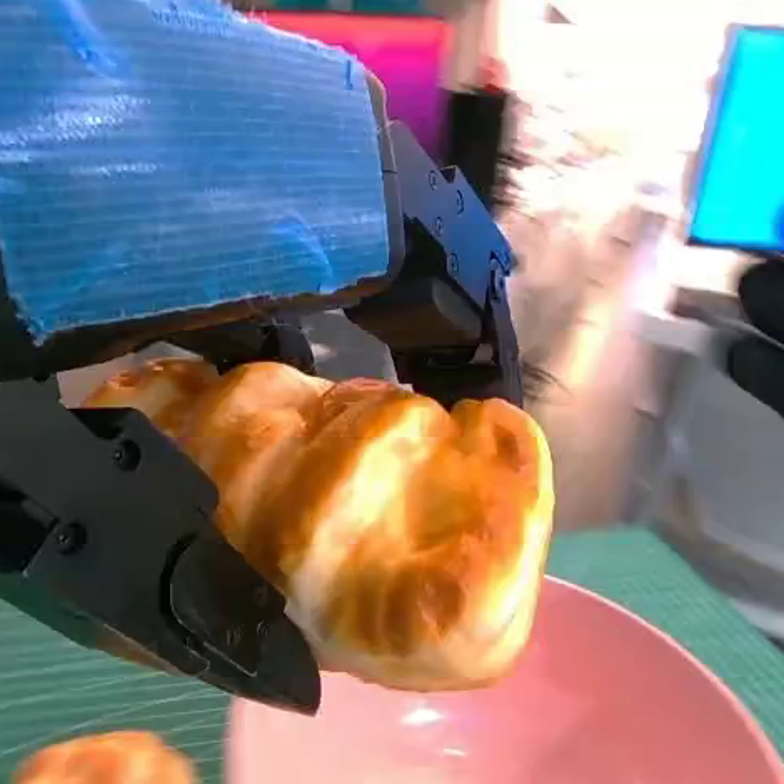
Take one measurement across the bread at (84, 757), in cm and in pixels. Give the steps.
Actual size ≈ 6.0 cm
Edge pixels: (30, 757), (185, 757)
Size in pixels = 185 - 30 = 155 px
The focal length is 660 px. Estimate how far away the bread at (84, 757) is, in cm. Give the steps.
Depth = focal length · actual size / size in pixels = 660 · 6.0 / 155 = 25.5 cm
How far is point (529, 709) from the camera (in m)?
0.311
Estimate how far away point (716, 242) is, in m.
1.122
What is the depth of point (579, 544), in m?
0.518
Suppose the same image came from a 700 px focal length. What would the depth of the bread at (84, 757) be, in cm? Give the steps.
Depth = focal length · actual size / size in pixels = 700 · 6.0 / 155 = 27.1 cm
